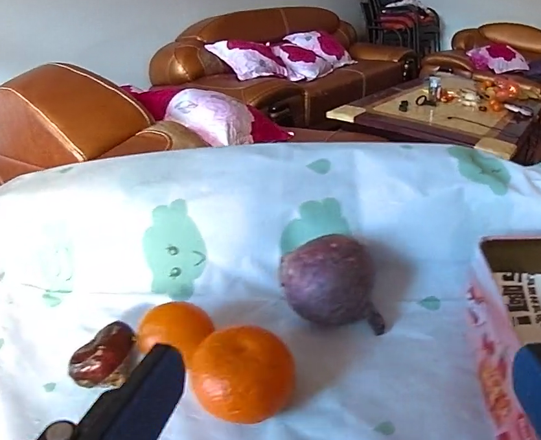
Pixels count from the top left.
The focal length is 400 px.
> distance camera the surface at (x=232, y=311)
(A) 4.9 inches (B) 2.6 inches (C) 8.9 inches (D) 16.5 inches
C
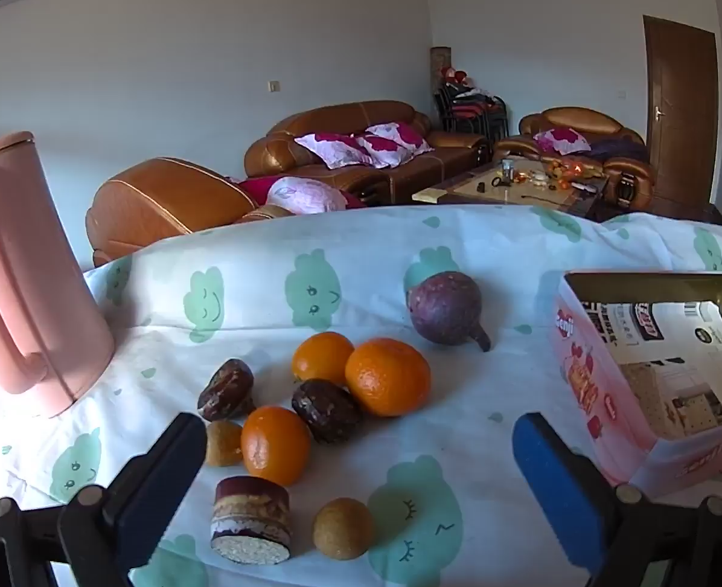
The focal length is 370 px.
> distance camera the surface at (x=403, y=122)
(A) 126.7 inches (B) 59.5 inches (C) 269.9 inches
A
